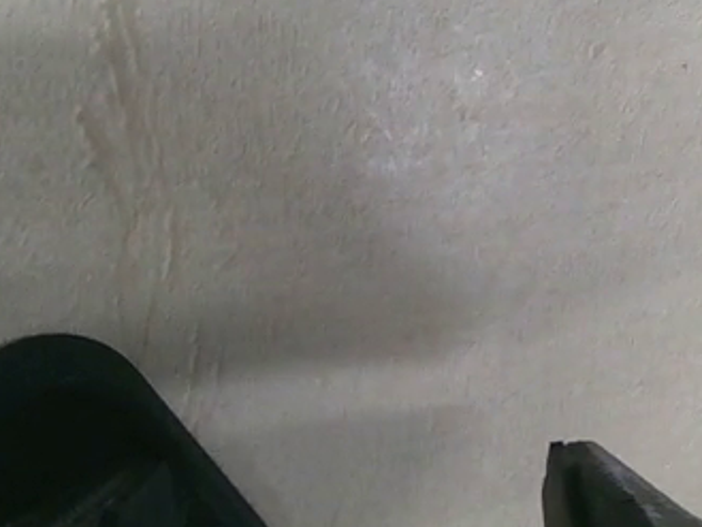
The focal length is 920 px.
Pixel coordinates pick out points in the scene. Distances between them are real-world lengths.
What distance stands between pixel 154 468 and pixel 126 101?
0.172ft

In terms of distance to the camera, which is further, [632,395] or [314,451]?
[632,395]

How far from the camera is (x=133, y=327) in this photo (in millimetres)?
140

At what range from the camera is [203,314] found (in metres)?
0.143

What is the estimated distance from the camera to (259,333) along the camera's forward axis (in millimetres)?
148

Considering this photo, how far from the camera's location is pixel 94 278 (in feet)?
0.440

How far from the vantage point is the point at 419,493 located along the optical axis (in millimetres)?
178

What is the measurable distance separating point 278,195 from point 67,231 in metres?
0.030

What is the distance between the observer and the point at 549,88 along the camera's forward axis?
144mm

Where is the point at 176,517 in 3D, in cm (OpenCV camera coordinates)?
(-2.8, 4.1, 14.8)

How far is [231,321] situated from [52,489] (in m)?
0.037

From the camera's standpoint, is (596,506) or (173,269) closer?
(596,506)

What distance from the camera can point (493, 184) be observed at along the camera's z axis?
0.489 feet

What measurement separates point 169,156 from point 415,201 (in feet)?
0.128

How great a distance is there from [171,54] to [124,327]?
1.64 inches

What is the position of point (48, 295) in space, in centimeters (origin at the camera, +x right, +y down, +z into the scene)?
(-4.3, 0.5, 13.3)

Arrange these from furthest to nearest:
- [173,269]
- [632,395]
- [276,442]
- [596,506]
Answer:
1. [632,395]
2. [276,442]
3. [173,269]
4. [596,506]

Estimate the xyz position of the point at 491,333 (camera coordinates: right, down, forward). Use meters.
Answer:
(0.026, 0.013, 0.164)

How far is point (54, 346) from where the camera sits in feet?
0.443

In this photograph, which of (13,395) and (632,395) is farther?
(632,395)

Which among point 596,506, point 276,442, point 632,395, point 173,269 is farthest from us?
point 632,395

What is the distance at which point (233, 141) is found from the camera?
0.131 meters

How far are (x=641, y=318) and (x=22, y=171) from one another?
11.4 cm
